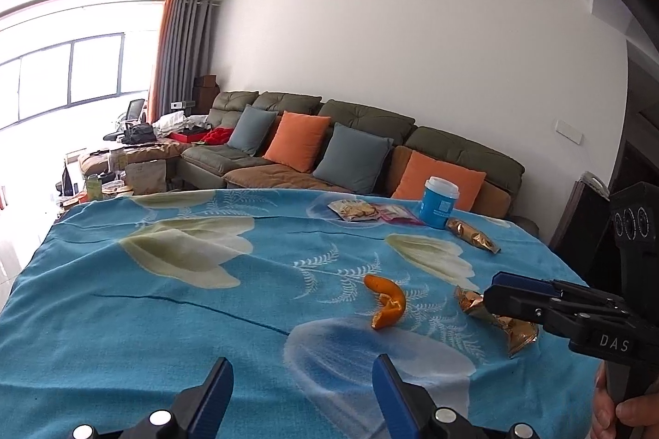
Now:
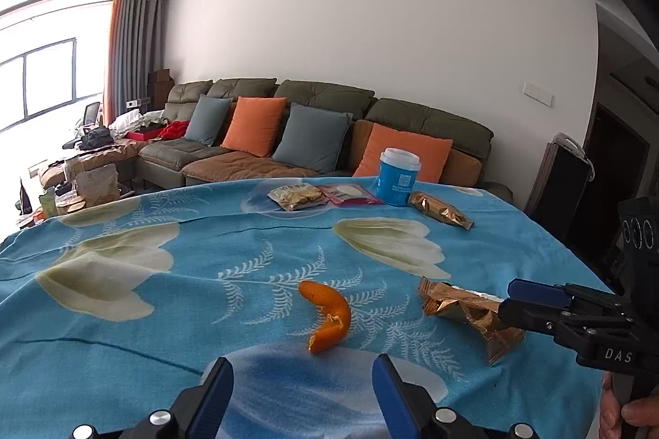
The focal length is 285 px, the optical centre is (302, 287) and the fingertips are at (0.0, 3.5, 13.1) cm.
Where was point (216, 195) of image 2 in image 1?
[283, 199]
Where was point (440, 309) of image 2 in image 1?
[472, 307]
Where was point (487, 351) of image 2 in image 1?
[507, 345]
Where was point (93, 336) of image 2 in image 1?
[183, 297]
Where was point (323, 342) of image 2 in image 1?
[386, 320]
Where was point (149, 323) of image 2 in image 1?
[237, 292]
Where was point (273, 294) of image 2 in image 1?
[341, 283]
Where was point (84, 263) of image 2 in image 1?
[172, 236]
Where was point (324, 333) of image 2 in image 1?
[388, 313]
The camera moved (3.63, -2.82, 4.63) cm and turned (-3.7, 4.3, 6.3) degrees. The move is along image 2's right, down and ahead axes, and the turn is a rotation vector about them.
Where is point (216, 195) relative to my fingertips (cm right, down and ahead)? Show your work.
Same point in image 1: (283, 199)
Lens distortion: too large to triangulate
Depth by eye ~ 32.2 cm
Right of the camera ~ -10.5 cm
Down from the camera ~ -11.3 cm
From the fingertips = (right, down, depth) - fingertips = (-10.5, -11.3, 32.2) - (0.0, 3.5, 13.1) = (-10.5, -14.8, 19.1) cm
Between the fingers? no
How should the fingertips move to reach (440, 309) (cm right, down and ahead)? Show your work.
Same point in image 1: (472, 307)
Lens distortion: large, but it mostly cancels out here
With the camera's turn undone = (472, 307) rotated by (3.7, -4.3, -6.3) degrees = (444, 271)
Parallax in y = 271 - 309 = -38 px
Pixels from centre = 271 - 287 = -16 px
Depth = (focal length * move down - pixels from centre * move ahead) / parallax = (285 * (-2.82) - (-16) * 4.63) / (-38) = (-803.7 - (-74.08)) / (-38) = -729.62 / (-38) = 19.2 cm
Right of the camera ~ 10.1 cm
Down from the camera ~ 1.6 cm
From the fingertips = (right, down, depth) - fingertips = (10.1, 1.6, 19.2) - (0.0, 3.5, 13.1) = (10.1, -1.9, 6.1) cm
Between the fingers? no
